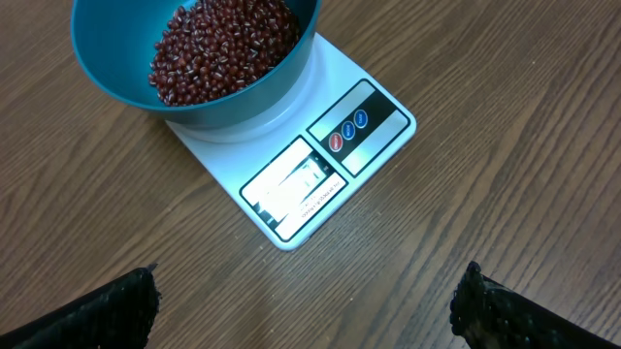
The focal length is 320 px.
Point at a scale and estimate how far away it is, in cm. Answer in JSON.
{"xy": [292, 160], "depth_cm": 25.0}
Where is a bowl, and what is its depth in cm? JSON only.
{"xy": [117, 25], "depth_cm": 23.3}
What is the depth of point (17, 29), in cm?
34.7
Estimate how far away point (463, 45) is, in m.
0.289
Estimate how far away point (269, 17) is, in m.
0.247
